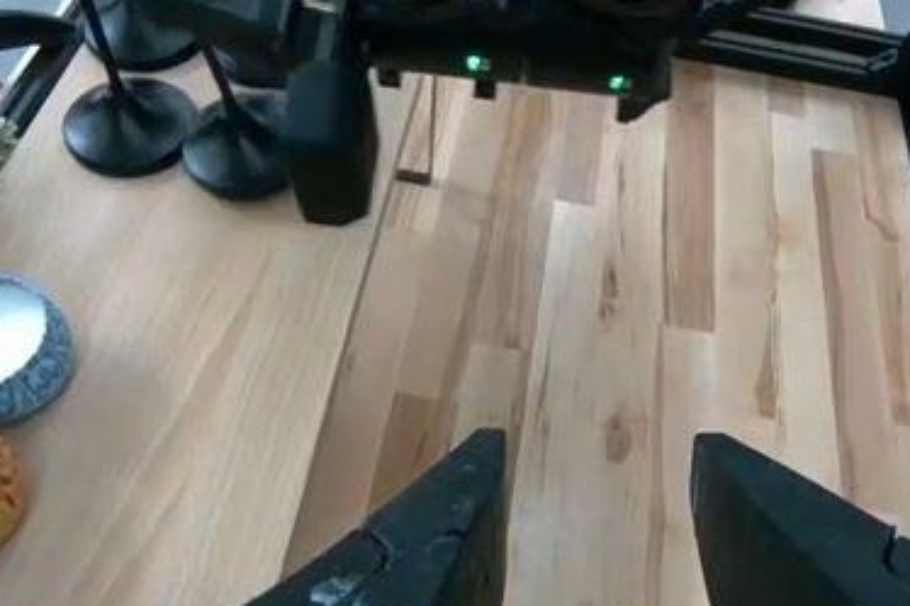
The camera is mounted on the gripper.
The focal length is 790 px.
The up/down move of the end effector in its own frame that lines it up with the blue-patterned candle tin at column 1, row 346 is 5 centimetres down.
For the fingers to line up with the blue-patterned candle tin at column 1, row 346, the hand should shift 23 centimetres to the left.
